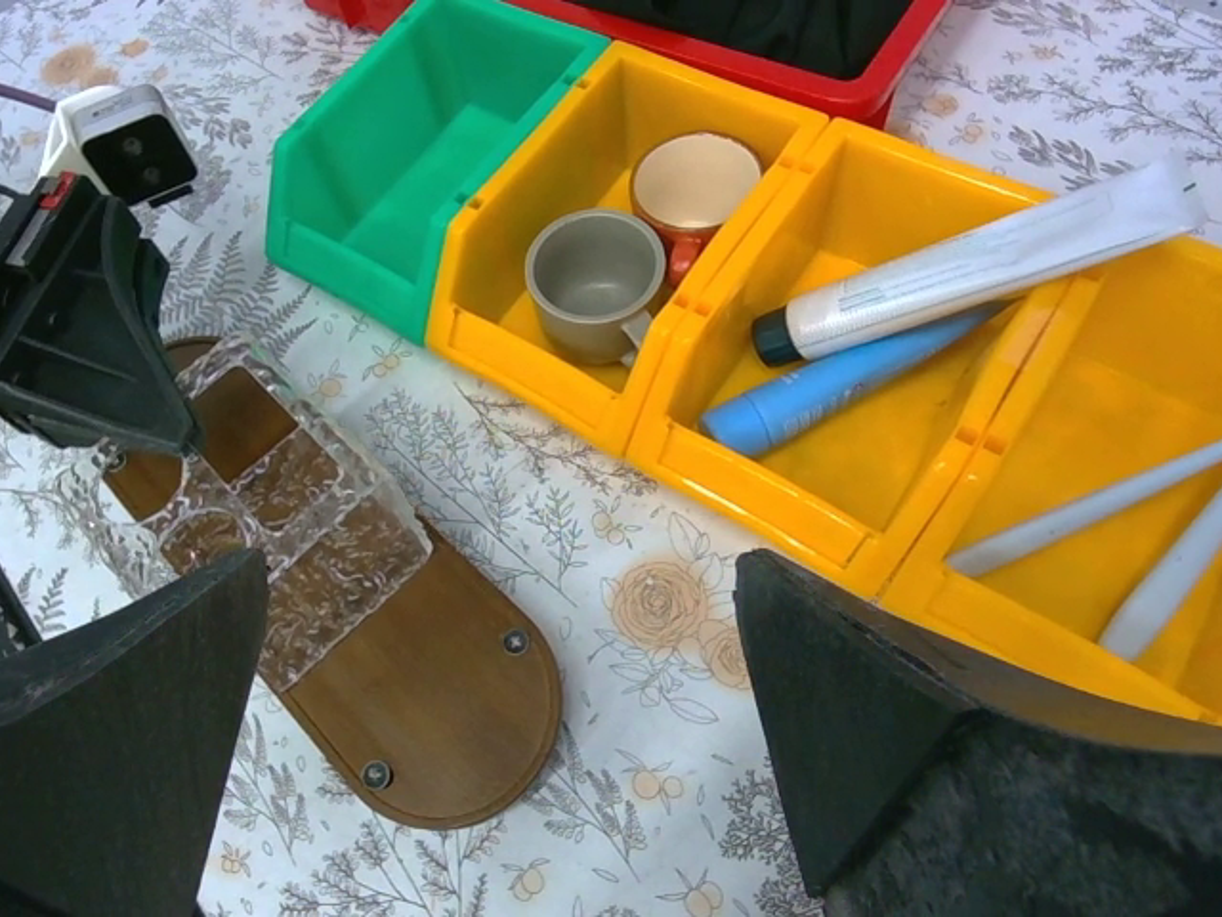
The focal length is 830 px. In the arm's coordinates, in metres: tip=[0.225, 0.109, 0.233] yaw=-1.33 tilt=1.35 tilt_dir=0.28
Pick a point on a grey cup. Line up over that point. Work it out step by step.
Grey cup: pixel (594, 262)
Spot straight below the gripper: (600, 753)
Gap right in the picture ≈ 0.012 m
Gap up in the picture ≈ 0.229 m
Picture right, in the arm's axes = (cos(yaw), sin(yaw)) = (cos(-1.33), sin(-1.33)) = (0.238, -0.971)
Picture up, in the arm's axes = (-sin(yaw), cos(yaw)) = (0.971, 0.238)
Move = gap right * picture right + gap up * picture up = 0.012 * (0.238, -0.971) + 0.229 * (0.971, 0.238) = (0.225, 0.043) m
Target = tip + move = (0.225, 0.109) + (0.225, 0.043) = (0.450, 0.152) m
Length of the move = sqrt(0.225^2 + 0.043^2) = 0.229 m
Lined up to begin with (within 0.02 m)? 0.229 >= 0.02, so no
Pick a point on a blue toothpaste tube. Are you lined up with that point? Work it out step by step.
Blue toothpaste tube: pixel (768, 415)
Spot straight below the gripper: (600, 753)
Gap right in the picture ≈ 0.084 m
Gap up in the picture ≈ 0.137 m
Picture right, in the arm's axes = (cos(yaw), sin(yaw)) = (cos(-1.33), sin(-1.33)) = (0.238, -0.971)
Picture up, in the arm's axes = (-sin(yaw), cos(yaw)) = (0.971, 0.238)
Move = gap right * picture right + gap up * picture up = 0.084 * (0.238, -0.971) + 0.137 * (0.971, 0.238) = (0.153, -0.049) m
Target = tip + move = (0.225, 0.109) + (0.153, -0.049) = (0.378, 0.060) m
Length of the move = sqrt(0.153^2 + (-0.049)^2) = 0.161 m
Lined up (within 0.02 m)? 0.161 >= 0.02, so no
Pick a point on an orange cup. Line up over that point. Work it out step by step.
Orange cup: pixel (695, 176)
Spot straight below the gripper: (600, 753)
Gap right in the picture ≈ 0.064 m
Gap up in the picture ≈ 0.258 m
Picture right, in the arm's axes = (cos(yaw), sin(yaw)) = (cos(-1.33), sin(-1.33)) = (0.238, -0.971)
Picture up, in the arm's axes = (-sin(yaw), cos(yaw)) = (0.971, 0.238)
Move = gap right * picture right + gap up * picture up = 0.064 * (0.238, -0.971) + 0.258 * (0.971, 0.238) = (0.266, -0.001) m
Target = tip + move = (0.225, 0.109) + (0.266, -0.001) = (0.491, 0.108) m
Length of the move = sqrt(0.266^2 + (-0.001)^2) = 0.266 m
Lined up to begin with (within 0.02 m)? 0.266 >= 0.02, so no
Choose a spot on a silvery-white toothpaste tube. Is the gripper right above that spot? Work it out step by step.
Silvery-white toothpaste tube: pixel (1140, 209)
Spot straight below the gripper: (600, 753)
Gap right in the picture ≈ 0.214 m
Gap up in the picture ≈ 0.169 m
Picture right, in the arm's axes = (cos(yaw), sin(yaw)) = (cos(-1.33), sin(-1.33)) = (0.238, -0.971)
Picture up, in the arm's axes = (-sin(yaw), cos(yaw)) = (0.971, 0.238)
Move = gap right * picture right + gap up * picture up = 0.214 * (0.238, -0.971) + 0.169 * (0.971, 0.238) = (0.215, -0.168) m
Target = tip + move = (0.225, 0.109) + (0.215, -0.168) = (0.440, -0.059) m
Length of the move = sqrt(0.215^2 + (-0.168)^2) = 0.273 m
Lined up (within 0.02 m)? 0.273 >= 0.02, so no
